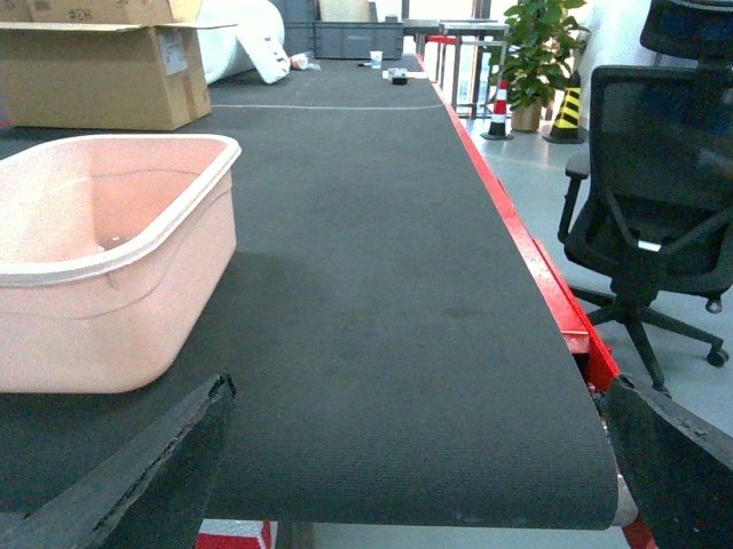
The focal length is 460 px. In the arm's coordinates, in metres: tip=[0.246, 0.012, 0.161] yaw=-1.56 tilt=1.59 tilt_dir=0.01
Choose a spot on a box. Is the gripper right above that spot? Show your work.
Box: at (115, 263)
Spot straight below the gripper: below the picture
Error right in the picture ≈ -0.179 m
Error up in the picture ≈ 0.183 m
Picture right, in the arm's axes = (cos(yaw), sin(yaw)) = (cos(-1.56), sin(-1.56)) = (0.011, -1.000)
Picture up, in the arm's axes = (-sin(yaw), cos(yaw)) = (1.000, 0.011)
Move = error right · picture right + error up · picture up = -0.179 · (0.011, -1.000) + 0.183 · (1.000, 0.011) = (0.181, 0.181) m
Goal = tip + move = (0.246, 0.012) + (0.181, 0.181) = (0.427, 0.193) m
Distance to move = √(0.181² + 0.181²) = 0.256 m
Lined up (within 0.02 m)? 0.256 ≥ 0.02, so no
